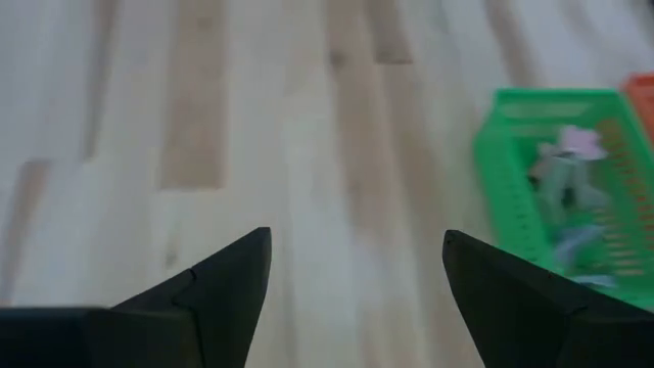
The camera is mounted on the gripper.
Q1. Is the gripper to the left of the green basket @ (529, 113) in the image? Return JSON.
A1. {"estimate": true}

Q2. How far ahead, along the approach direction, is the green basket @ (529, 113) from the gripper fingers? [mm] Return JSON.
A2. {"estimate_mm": 167}

